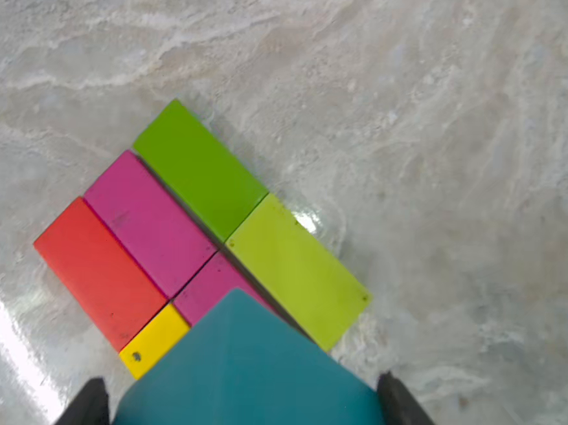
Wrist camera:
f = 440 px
Judging by the image, how wide do you think the rectangle at 178,148 is (centimetres)?
3.0 centimeters.
will need to grip the pink block at 130,202, how wide is it
[centimetres]
2.9 centimeters.
What is the true length of the rectangle at 178,148, not its size in pixels (centimetres)?
5.9 centimeters.
The pink block at 130,202 — real length (centimetres)?
5.9 centimeters.
